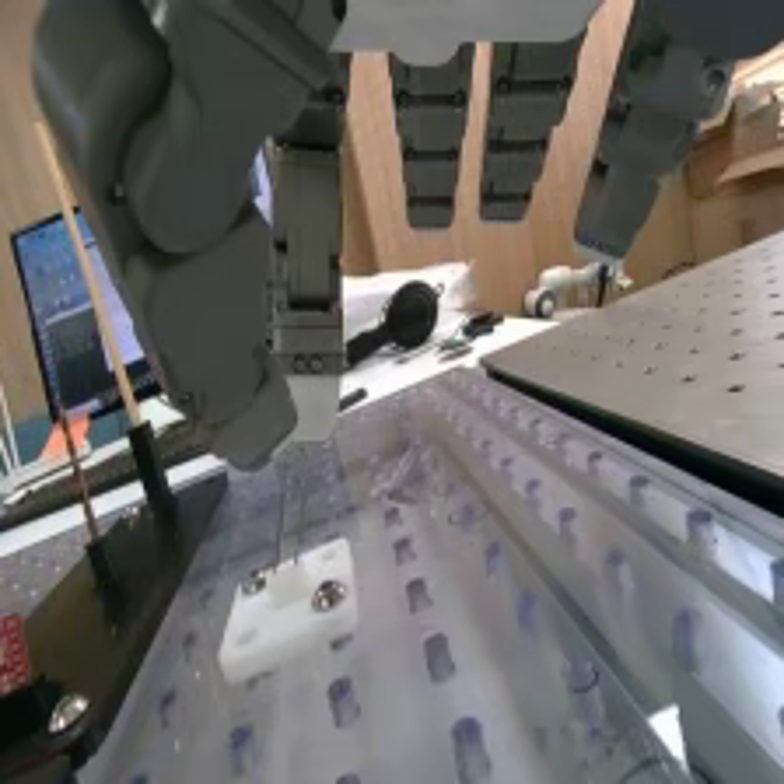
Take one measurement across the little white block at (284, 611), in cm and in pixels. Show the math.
Actual size ≈ 4.1 cm
Edges: (220, 637), (353, 584)
Apparent size = √((353 − 220)² + (637 − 584)²) = 143 px
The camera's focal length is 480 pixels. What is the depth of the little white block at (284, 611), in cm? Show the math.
Distance = focal length × actual size ÷ apparent size = 480 × 4.1 ÷ 143 = 13.8 cm
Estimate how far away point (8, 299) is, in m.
2.474
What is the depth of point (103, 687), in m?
0.139
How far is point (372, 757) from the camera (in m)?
0.097
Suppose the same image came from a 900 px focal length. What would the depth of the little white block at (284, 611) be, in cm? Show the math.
Distance = focal length × actual size ÷ apparent size = 900 × 4.1 ÷ 143 = 25.8 cm
